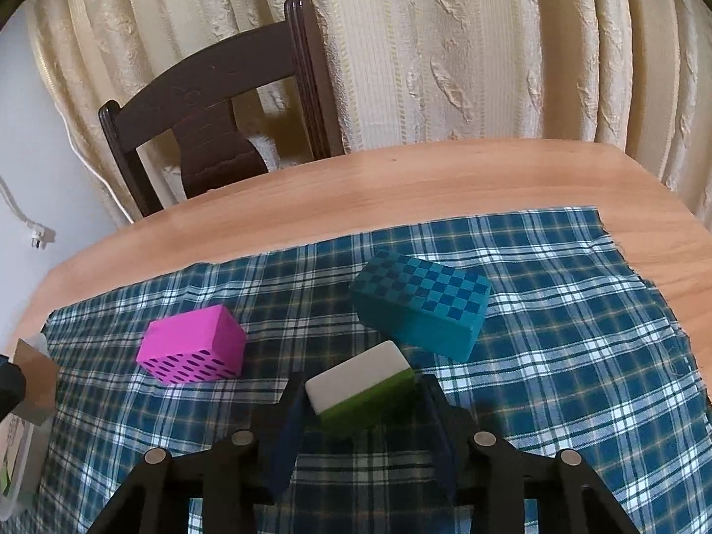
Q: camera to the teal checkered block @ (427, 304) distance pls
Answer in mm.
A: 122 millimetres
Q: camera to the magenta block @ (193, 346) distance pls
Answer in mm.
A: 132 millimetres
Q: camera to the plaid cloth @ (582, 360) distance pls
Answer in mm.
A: 115 millimetres
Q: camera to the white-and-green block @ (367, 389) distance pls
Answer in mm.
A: 104 millimetres
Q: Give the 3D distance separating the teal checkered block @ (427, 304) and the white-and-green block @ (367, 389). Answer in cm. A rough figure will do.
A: 4 centimetres
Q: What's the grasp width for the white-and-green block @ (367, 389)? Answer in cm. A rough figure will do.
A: 4 centimetres
